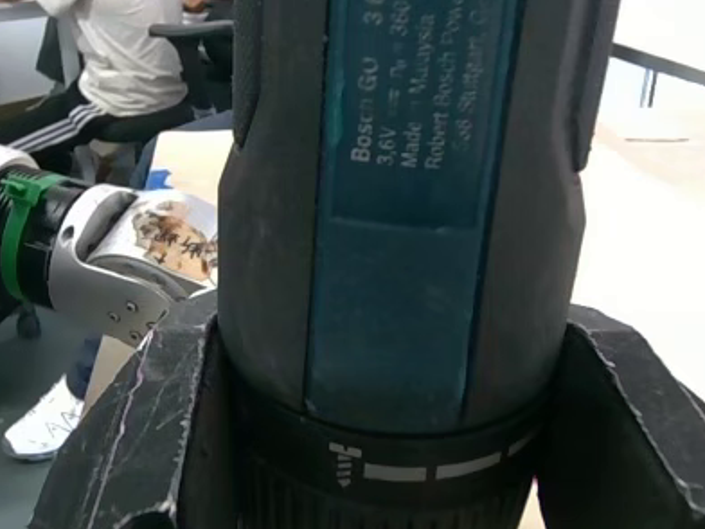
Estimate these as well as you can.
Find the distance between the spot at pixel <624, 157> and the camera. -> around 0.578m
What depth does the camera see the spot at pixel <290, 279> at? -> around 0.066m
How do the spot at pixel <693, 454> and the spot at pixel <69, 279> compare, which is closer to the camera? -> the spot at pixel <693, 454>
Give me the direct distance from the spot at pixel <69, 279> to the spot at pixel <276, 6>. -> around 0.232m
